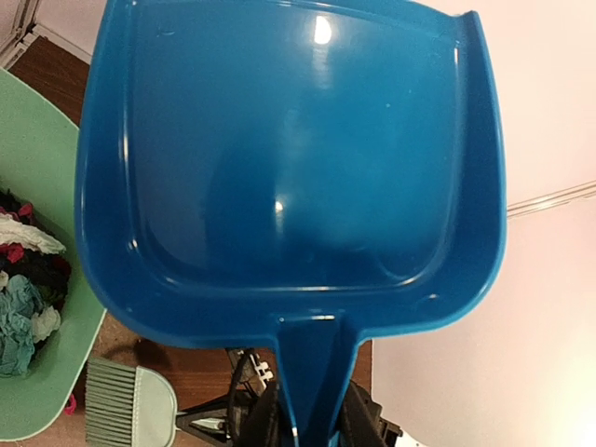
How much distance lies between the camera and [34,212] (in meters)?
0.27

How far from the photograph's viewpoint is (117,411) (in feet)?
0.90

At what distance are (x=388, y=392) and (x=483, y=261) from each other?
98.0 cm

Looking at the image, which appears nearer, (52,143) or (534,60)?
(52,143)

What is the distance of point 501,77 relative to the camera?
0.46 m

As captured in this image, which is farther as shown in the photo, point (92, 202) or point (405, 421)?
point (405, 421)

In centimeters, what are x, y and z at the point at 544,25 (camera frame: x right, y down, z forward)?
(40.2, -34.9, 34.0)

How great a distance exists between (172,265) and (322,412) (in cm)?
5.6

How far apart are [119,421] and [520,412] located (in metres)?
0.91

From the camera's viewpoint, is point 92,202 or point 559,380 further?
point 559,380

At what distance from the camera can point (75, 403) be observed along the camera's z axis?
30.0cm

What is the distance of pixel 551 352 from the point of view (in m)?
0.63

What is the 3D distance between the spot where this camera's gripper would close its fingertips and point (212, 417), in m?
0.29

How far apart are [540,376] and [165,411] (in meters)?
0.88

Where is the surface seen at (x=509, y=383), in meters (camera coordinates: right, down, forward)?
(0.565, 0.415, 0.672)

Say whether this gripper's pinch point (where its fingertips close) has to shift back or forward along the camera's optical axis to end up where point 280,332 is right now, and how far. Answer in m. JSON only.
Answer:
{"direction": "back", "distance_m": 0.025}

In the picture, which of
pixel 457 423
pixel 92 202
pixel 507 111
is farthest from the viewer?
pixel 457 423

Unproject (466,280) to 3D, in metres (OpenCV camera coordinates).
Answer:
(0.046, 0.014, 0.081)

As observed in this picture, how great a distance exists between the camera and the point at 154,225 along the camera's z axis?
0.08 meters

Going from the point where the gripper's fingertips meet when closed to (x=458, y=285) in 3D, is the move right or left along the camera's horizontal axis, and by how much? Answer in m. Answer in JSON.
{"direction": "right", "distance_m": 0.042}

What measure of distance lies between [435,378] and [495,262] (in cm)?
92.3

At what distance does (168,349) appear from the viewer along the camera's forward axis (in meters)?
0.44

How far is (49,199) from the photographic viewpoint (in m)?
0.24

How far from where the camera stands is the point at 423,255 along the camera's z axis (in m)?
0.09

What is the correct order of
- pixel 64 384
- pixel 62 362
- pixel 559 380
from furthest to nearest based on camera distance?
pixel 559 380, pixel 62 362, pixel 64 384

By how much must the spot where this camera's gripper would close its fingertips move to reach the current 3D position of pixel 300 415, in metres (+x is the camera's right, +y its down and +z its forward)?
(-0.002, -0.006, -0.022)

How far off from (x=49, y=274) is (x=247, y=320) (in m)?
0.30
